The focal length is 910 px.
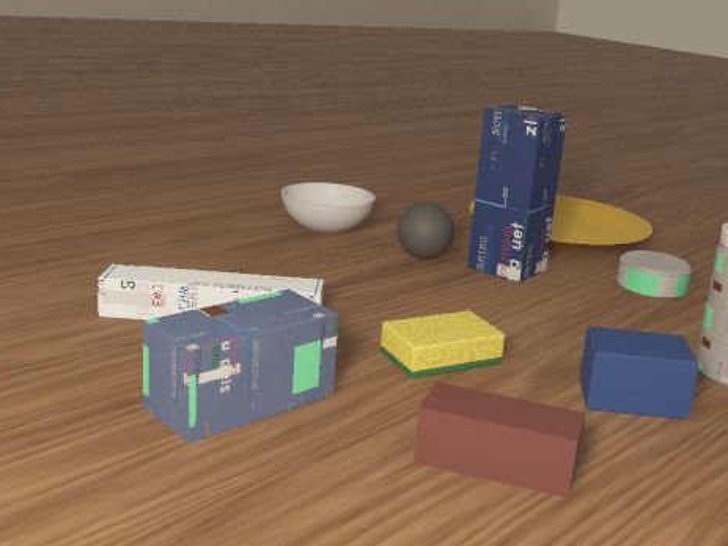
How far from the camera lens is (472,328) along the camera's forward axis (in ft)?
2.687

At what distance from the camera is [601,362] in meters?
0.727

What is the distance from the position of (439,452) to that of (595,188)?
3.301 ft

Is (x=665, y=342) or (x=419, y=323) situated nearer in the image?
(x=665, y=342)

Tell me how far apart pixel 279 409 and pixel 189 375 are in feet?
0.299

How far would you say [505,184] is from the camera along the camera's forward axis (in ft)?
3.346

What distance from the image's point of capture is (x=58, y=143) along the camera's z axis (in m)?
1.533

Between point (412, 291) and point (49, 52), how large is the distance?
1.934 metres

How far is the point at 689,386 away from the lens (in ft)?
2.376

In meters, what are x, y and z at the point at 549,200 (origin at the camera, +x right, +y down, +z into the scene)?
(0.218, -0.085, 1.046)

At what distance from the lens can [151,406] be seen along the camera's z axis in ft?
2.285

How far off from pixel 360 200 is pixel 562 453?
2.184ft

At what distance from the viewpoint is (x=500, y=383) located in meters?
0.783

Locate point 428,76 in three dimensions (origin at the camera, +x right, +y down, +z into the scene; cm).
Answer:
(20.7, -62.8, 287.9)

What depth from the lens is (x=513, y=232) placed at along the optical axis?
3.369 feet

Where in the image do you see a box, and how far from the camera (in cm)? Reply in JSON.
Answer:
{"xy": [516, 191], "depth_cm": 101.3}
